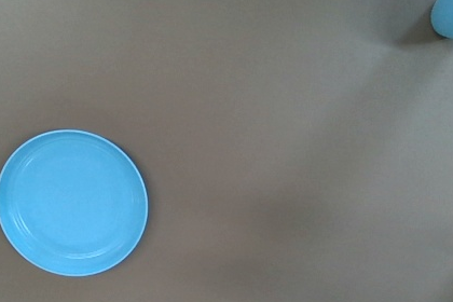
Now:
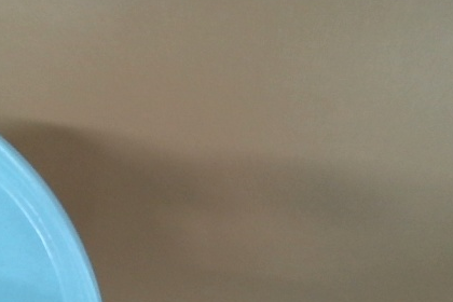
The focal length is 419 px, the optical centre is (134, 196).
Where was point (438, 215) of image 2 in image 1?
[273, 171]
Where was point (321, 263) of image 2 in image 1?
[217, 193]
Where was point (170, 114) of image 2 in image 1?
[145, 114]
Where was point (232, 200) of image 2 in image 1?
[173, 157]
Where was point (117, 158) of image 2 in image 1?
[118, 133]
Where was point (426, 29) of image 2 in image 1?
[265, 82]
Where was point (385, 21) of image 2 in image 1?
[246, 77]
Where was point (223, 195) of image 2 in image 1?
[169, 155]
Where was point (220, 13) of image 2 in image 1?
[171, 68]
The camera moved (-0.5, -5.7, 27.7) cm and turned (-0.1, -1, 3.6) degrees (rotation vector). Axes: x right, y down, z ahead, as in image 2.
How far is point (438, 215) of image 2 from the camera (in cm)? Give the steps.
Same point in image 1: (273, 171)
Lens distortion: small
Without the rotation = (273, 171) rotated by (0.1, 1, -3.6) degrees = (279, 161)
Parallax in x = 279 − 438 = -159 px
Pixels from centre = 279 − 134 = 145 px
Depth = (focal length × move right − pixels from centre × move ahead) ÷ parallax = (419 × (-0.5) − 145 × 27.7) ÷ (-159) = (-209.5 − 4016.5) ÷ (-159) = -4226 ÷ (-159) = 26.6 cm
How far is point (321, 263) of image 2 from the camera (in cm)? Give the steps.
Same point in image 1: (217, 193)
Lens distortion: small
Without the rotation = (217, 193) rotated by (0.1, 1, -3.6) degrees = (224, 187)
Parallax in x = 224 − 321 = -97 px
Pixels from centre = 224 − 134 = 90 px
Depth = (focal length × move right − pixels from centre × move ahead) ÷ parallax = (419 × (-0.5) − 90 × 27.7) ÷ (-97) = (-209.5 − 2493) ÷ (-97) = -2702.5 ÷ (-97) = 27.9 cm
